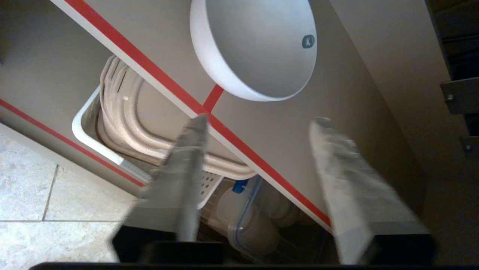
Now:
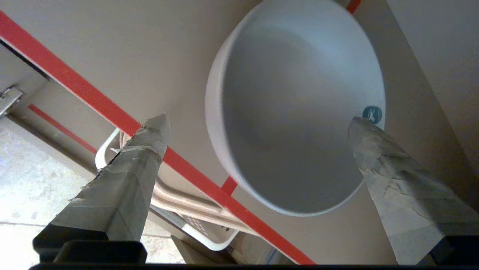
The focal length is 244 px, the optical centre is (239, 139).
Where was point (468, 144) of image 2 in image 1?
[387, 92]
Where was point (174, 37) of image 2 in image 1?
out of view
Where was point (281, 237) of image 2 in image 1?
[253, 151]
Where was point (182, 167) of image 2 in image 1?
[171, 86]
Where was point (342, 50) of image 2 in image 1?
out of view
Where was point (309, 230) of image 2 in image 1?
[273, 148]
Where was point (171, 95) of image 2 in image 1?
[159, 27]
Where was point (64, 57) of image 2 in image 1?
out of view
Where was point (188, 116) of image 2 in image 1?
[174, 44]
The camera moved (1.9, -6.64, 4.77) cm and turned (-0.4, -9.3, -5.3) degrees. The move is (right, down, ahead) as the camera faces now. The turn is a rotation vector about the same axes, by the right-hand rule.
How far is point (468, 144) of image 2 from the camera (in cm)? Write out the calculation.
In image 1: (387, 92)
Lens distortion: small
Corrected for the turn = (387, 92) rotated by (0.4, 9.3, 5.3) degrees = (452, 102)
Disparity in y = 102 - 144 = -42 px
Pixels from centre = 102 - 139 = -37 px
Depth = (focal length * move down - pixels from centre * move ahead) / disparity = (244 * (-6.64) - (-37) * 4.77) / (-42) = (-1620.16 - (-176.49)) / (-42) = -1443.67 / (-42) = 34.4 cm
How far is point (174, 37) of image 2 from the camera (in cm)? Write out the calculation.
In image 1: out of view, so can't triangulate
Depth ≈ 14.5 cm
